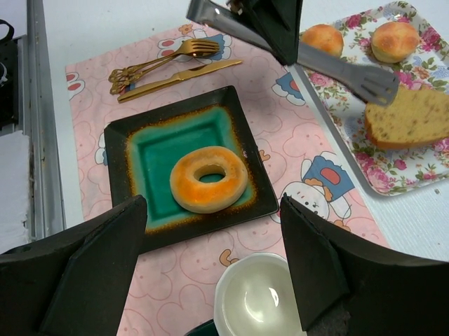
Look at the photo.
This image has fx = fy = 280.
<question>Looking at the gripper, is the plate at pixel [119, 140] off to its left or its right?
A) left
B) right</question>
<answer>A)</answer>
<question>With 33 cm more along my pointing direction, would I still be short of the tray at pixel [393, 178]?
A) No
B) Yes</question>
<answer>A)</answer>
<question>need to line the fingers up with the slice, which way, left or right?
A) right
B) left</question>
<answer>A)</answer>
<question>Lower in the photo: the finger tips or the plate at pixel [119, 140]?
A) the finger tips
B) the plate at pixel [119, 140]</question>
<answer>A)</answer>
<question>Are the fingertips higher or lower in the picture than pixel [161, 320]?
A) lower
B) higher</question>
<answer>B)</answer>
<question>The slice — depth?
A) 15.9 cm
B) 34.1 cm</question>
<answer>B)</answer>
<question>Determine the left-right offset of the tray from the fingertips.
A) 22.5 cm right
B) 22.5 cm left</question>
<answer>A)</answer>
